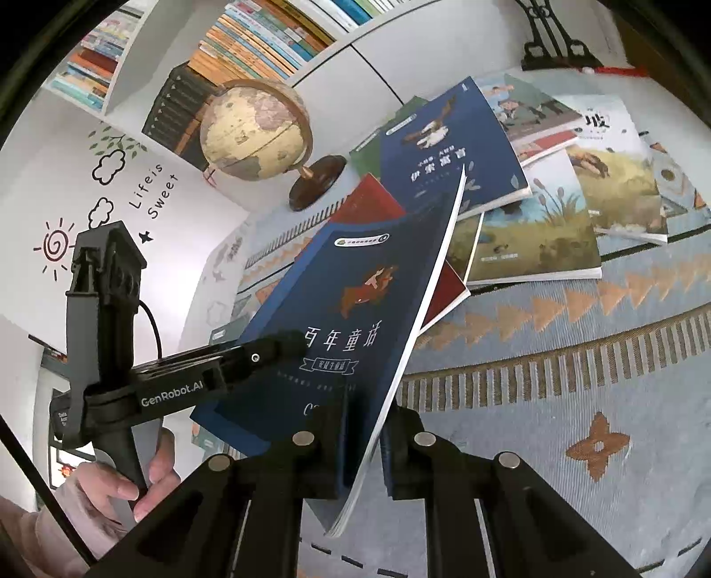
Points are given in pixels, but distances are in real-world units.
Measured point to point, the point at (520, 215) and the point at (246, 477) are 9.6 in apart.
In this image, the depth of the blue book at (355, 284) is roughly 7.8 in.
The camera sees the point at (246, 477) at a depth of 2.6 in.
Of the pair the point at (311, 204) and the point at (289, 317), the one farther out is the point at (311, 204).
